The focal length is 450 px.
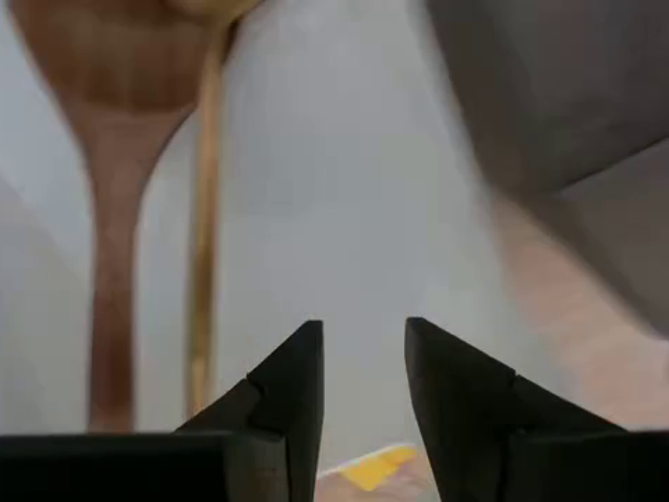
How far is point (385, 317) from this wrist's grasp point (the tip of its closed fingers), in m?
0.072

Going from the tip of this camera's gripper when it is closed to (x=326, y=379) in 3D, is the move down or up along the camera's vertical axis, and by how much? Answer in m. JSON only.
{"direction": "down", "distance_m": 0.034}

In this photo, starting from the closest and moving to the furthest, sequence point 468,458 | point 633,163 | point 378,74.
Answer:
point 468,458 → point 378,74 → point 633,163

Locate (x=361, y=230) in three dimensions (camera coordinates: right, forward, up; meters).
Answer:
(0.010, 0.164, 0.007)

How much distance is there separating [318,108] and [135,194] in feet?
0.219

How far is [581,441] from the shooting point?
45 mm

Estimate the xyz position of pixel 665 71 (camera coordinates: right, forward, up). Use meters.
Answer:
(0.110, 0.153, 0.060)

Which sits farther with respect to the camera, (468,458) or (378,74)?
(378,74)

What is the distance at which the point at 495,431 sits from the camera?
6.2 centimetres

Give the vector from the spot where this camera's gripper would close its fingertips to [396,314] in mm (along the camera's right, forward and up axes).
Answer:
(18, 70, -5)

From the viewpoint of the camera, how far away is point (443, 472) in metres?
0.083

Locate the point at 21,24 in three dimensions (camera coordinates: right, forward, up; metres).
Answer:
(-0.090, 0.126, 0.065)

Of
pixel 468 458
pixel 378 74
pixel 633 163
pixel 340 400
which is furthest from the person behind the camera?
pixel 340 400

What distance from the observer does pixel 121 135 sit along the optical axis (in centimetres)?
13.7

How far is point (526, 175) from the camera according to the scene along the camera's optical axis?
0.162 m

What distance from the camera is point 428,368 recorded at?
8.8 centimetres

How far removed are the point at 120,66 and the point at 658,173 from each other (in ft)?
0.608

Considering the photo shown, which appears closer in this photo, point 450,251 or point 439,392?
point 439,392

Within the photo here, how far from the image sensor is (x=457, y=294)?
0.179 metres

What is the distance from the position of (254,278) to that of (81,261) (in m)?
0.062

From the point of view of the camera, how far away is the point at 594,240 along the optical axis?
176mm

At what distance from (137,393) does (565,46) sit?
203mm

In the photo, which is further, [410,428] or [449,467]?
[410,428]

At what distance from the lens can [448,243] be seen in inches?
6.68

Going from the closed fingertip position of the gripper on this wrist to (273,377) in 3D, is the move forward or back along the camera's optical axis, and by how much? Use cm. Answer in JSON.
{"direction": "back", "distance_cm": 3.5}

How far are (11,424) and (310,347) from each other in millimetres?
172

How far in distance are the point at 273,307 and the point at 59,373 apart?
9.2cm
